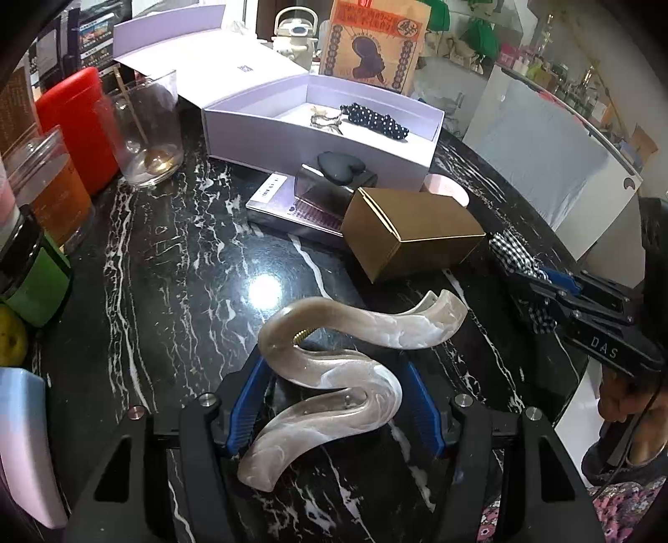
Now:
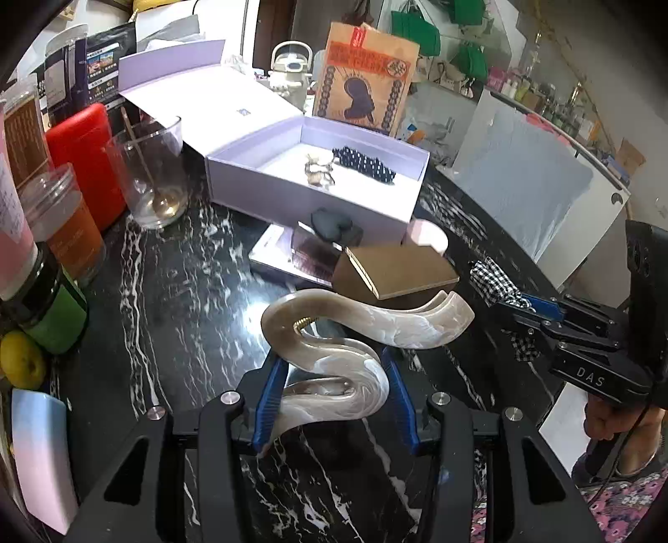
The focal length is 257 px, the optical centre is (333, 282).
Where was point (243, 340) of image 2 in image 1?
[236, 298]
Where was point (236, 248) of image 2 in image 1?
[232, 200]
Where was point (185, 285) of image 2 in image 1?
[174, 240]
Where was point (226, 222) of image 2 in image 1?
[223, 175]
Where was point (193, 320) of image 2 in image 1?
[180, 279]
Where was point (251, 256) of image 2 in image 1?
[249, 204]
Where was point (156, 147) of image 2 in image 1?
[148, 101]
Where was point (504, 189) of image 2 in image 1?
[517, 163]
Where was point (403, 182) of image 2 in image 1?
[416, 141]
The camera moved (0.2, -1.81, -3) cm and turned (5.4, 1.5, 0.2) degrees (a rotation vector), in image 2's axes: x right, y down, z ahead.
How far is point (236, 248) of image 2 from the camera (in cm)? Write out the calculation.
Same point in image 1: (232, 200)
Lens distortion: too large to triangulate
Depth: about 23.3 cm
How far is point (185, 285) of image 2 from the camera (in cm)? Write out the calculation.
Same point in image 1: (174, 240)
Lens distortion: too large to triangulate
Depth: about 19.8 cm
